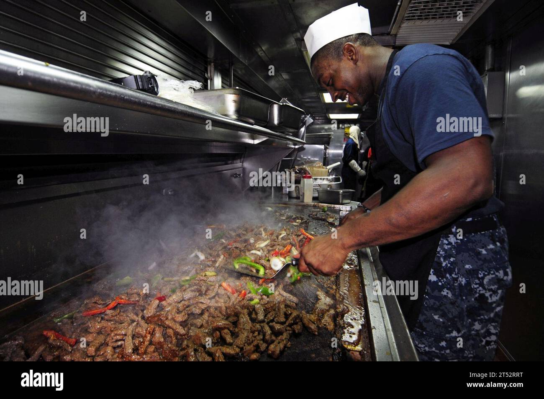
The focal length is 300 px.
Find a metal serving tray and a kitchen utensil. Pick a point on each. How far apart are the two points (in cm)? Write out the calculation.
Metal serving tray: at (238, 104), depth ≈ 96.5 cm
Kitchen utensil: at (256, 274), depth ≈ 93.7 cm
Difference in the image plane ≈ 54.9 cm
Depth difference = 96.5 - 93.7 = 2.8 cm
Distance = √(difference in the image plane² + depth difference²) = √(54.9² + 2.8²) = 55.0 cm
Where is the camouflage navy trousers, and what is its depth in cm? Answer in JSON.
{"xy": [464, 297], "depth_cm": 74.4}
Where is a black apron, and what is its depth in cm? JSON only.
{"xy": [409, 248], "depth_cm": 80.4}
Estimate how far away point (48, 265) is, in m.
0.779
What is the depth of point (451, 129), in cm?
57.0
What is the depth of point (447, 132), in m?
0.576
